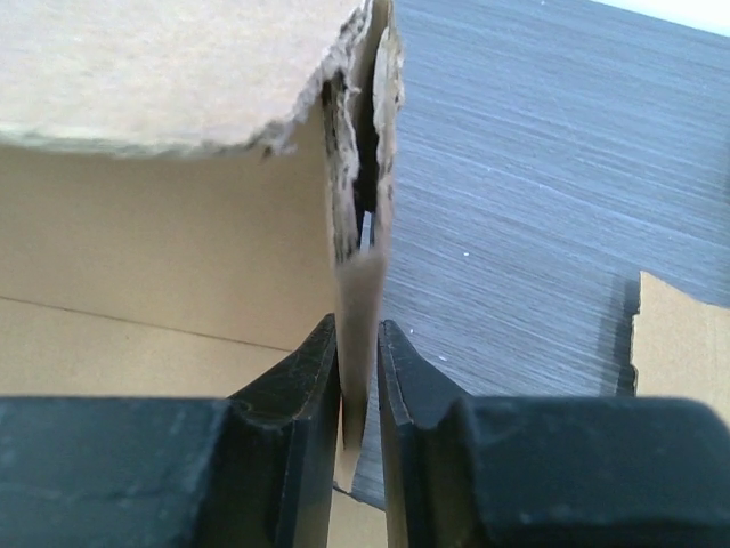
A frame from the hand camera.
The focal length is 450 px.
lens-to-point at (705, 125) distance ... 12.0 in
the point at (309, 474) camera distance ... 2.7 in
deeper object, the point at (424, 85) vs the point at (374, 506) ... The point at (424, 85)
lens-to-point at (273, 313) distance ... 8.0 in
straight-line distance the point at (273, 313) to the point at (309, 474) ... 5.5 in
